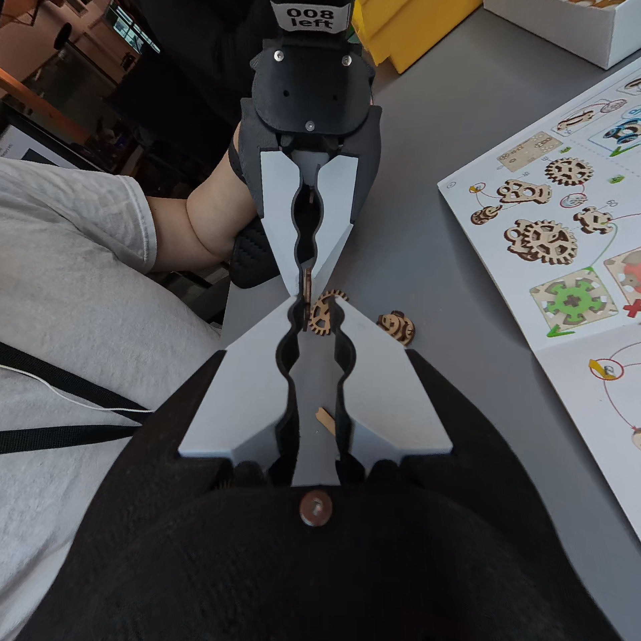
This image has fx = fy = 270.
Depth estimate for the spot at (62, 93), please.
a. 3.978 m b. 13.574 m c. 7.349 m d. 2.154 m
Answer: a
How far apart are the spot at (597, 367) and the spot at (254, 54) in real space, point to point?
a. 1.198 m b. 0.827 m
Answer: b
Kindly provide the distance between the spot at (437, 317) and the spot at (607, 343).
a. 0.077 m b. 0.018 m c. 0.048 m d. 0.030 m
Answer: a
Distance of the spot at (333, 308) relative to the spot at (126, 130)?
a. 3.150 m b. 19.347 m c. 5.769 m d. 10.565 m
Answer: c
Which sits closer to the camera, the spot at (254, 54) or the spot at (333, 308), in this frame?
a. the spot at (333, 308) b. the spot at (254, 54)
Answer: a
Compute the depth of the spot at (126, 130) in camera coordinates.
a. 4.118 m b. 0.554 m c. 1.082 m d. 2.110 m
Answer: a
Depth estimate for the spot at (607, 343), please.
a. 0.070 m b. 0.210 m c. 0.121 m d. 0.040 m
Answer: c
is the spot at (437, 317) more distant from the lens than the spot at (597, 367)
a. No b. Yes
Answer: b
